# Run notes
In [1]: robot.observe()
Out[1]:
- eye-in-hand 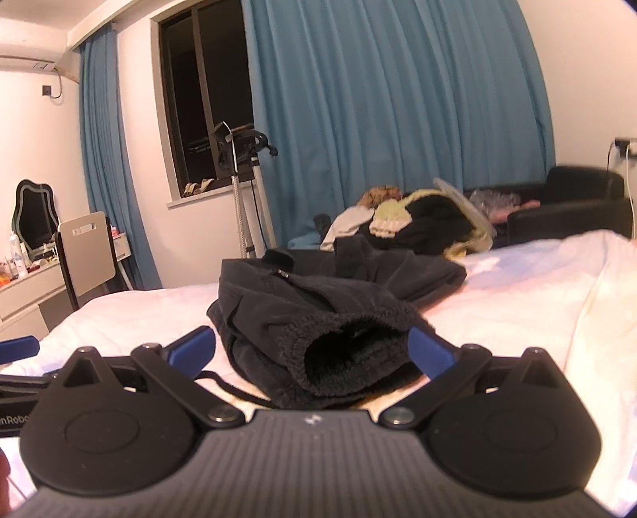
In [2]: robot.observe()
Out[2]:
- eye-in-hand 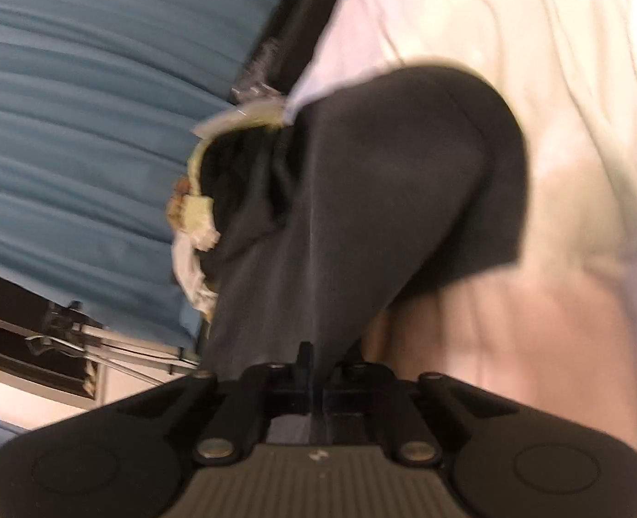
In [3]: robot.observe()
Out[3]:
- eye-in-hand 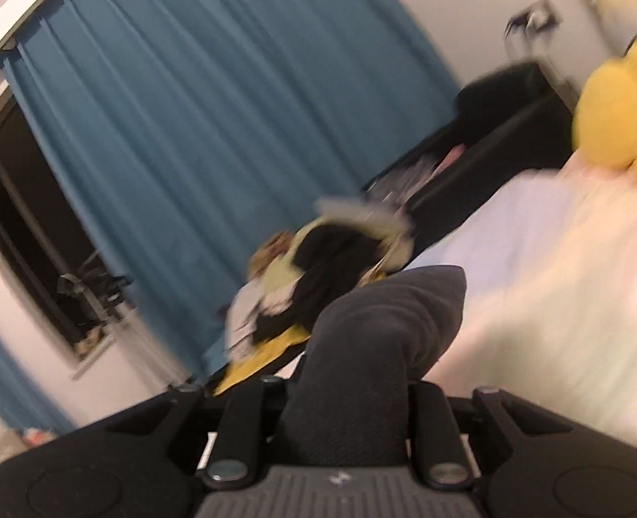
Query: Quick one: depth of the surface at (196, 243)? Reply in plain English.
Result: The surface at (196, 243) lies at roughly 152 centimeters from the camera.
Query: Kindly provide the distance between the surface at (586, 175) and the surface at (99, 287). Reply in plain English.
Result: In the real scene, the surface at (586, 175) and the surface at (99, 287) are separated by 146 centimeters, point to point.
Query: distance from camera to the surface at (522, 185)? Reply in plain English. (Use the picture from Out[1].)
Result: Relative to the camera, the surface at (522, 185) sits at a depth of 132 centimeters.
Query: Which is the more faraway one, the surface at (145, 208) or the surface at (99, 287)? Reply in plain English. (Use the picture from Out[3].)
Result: Comparing how far the surface at (145, 208) and the surface at (99, 287) are from the camera, the farther is the surface at (145, 208).
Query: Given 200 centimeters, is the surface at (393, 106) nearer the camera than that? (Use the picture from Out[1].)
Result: Yes.
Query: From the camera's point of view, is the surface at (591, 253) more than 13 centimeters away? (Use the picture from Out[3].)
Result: Yes.
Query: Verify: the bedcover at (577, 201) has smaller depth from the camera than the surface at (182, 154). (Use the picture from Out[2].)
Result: Yes.
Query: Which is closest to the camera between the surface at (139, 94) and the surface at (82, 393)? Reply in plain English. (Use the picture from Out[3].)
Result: Comparing the surface at (139, 94) with the surface at (82, 393), the nearer to the camera is the surface at (139, 94).
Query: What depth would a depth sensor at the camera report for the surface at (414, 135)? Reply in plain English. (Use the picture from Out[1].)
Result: The surface at (414, 135) appears at a camera distance of 139 centimeters.
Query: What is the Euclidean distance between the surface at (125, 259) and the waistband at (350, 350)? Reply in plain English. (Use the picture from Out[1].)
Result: The distance from the surface at (125, 259) to the waistband at (350, 350) is 194 centimeters.
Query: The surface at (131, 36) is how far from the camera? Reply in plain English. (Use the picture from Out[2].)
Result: The range from the camera to the surface at (131, 36) is 104 centimeters.
